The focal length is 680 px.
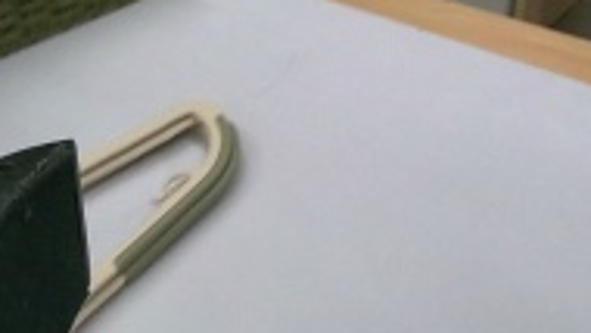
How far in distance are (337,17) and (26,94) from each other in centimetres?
23.9

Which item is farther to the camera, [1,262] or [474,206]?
[474,206]

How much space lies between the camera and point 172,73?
18.76 inches

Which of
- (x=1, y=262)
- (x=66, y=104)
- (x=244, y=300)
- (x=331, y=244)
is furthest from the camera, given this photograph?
(x=66, y=104)

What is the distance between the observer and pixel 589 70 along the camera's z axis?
482 mm

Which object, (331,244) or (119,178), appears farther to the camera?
(119,178)

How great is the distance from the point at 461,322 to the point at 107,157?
21.7cm

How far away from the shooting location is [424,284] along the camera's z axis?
313 mm

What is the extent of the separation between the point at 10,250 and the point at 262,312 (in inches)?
9.32

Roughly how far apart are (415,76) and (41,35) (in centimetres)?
28.7

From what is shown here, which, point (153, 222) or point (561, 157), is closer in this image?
point (153, 222)

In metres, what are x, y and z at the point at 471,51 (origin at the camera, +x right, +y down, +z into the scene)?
(0.126, -0.083, 0.477)

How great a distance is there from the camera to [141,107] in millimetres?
445

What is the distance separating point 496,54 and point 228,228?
24.2 cm

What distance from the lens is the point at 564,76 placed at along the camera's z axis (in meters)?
0.446

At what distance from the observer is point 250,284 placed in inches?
12.57

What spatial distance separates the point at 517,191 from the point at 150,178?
20.1 centimetres

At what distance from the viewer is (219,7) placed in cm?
55.9

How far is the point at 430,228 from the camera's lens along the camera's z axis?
34.0cm

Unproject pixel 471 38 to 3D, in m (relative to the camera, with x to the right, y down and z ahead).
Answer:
(0.140, -0.101, 0.528)

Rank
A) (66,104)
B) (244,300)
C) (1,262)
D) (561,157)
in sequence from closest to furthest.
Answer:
(1,262) → (244,300) → (561,157) → (66,104)

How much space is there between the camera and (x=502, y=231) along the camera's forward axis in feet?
1.100

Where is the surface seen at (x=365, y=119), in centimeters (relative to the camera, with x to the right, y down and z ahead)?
(4.4, -2.9, 41.7)
